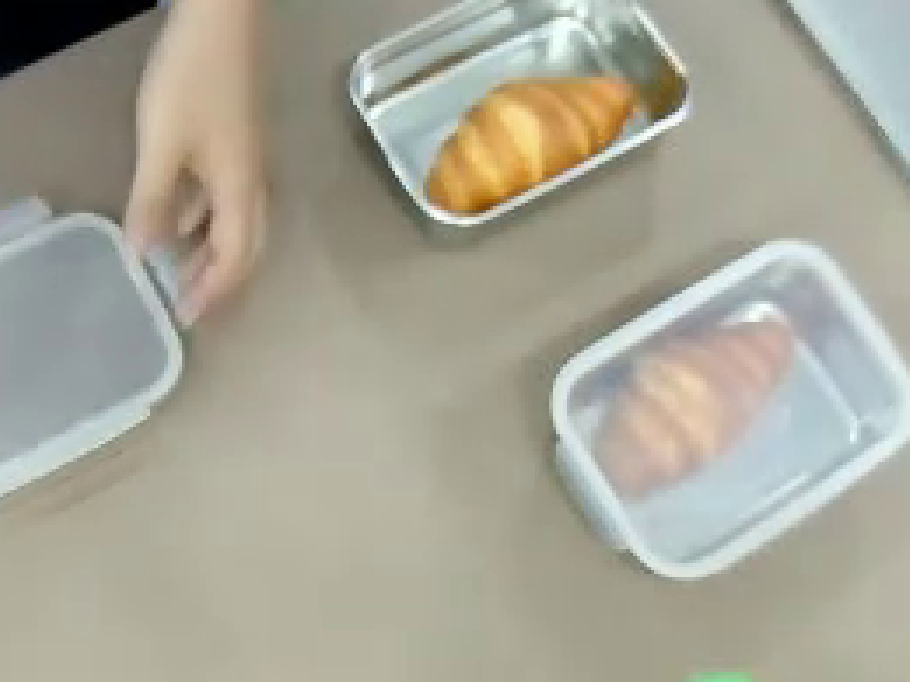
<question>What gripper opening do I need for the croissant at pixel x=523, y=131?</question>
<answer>59 mm</answer>
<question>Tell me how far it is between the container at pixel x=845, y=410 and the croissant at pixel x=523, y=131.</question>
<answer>248 mm</answer>
